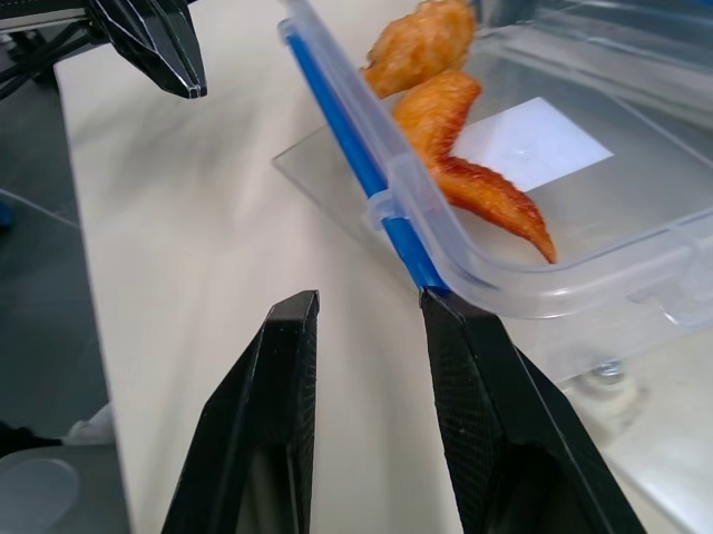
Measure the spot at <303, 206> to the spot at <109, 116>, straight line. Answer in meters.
0.245 m.
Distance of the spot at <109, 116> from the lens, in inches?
14.8 in.
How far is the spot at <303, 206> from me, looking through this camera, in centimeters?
24.8 cm.
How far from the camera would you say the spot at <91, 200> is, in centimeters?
30.2 cm.
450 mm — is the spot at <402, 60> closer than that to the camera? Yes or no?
Yes.
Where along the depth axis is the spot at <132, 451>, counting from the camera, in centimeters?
17.9 cm.
